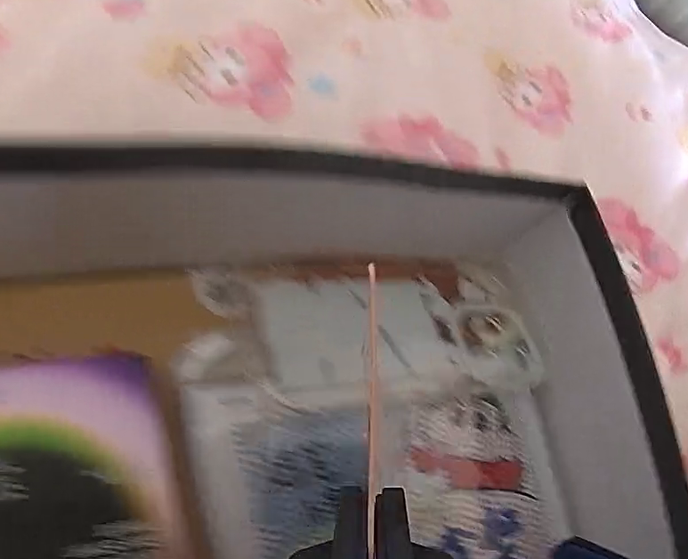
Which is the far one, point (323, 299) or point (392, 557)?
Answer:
Of point (323, 299) and point (392, 557), the camera is farther from point (323, 299).
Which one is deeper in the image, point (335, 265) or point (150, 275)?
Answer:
Between point (150, 275) and point (335, 265), the greater distance from the camera belongs to point (335, 265).
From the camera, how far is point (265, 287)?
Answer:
The depth of point (265, 287) is 23.4 cm.
